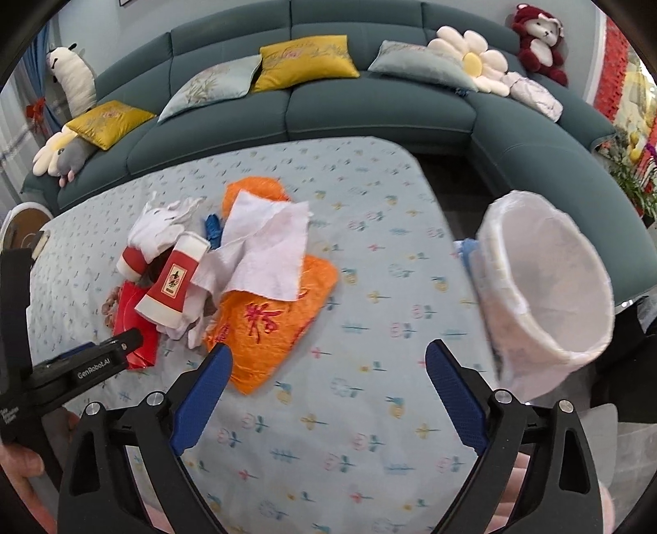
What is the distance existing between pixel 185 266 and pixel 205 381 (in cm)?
14.7

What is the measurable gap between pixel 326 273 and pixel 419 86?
3.048 ft

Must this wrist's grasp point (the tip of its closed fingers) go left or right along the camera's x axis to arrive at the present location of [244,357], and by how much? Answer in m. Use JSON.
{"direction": "left", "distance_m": 0.072}

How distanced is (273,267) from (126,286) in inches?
6.94

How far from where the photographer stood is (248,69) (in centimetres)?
78.4

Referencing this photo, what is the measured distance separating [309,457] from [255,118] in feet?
2.98

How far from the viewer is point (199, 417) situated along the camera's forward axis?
7.3 cm

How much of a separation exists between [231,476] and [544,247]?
1.725ft

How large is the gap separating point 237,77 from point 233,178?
0.76 m

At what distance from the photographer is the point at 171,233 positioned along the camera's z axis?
228mm

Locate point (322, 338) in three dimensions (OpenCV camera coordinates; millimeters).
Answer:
(-6, 57, 229)

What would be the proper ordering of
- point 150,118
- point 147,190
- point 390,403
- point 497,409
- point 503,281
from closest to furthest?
1. point 497,409
2. point 390,403
3. point 503,281
4. point 147,190
5. point 150,118

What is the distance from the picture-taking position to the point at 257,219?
255 mm

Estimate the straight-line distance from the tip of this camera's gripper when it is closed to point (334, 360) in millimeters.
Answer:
96

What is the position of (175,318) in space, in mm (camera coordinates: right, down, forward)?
(-138, 37, 195)

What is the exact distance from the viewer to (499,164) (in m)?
0.60

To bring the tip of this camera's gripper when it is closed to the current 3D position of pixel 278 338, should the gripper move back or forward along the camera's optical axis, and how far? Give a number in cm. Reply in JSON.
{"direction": "forward", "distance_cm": 8.0}

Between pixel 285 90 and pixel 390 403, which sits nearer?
pixel 390 403

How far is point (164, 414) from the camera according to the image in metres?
0.06

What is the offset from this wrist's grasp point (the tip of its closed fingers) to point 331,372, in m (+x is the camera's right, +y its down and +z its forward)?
(0.001, 0.047, 0.083)

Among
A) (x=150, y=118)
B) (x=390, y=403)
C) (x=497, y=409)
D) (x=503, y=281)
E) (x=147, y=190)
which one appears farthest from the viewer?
(x=150, y=118)

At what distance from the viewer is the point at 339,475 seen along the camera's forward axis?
0.526 ft

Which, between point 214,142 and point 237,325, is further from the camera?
point 214,142

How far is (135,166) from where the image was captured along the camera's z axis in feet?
2.43

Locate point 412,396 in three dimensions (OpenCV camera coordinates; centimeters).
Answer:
(7.1, 10.3, 19.4)

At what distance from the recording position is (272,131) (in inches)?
29.28
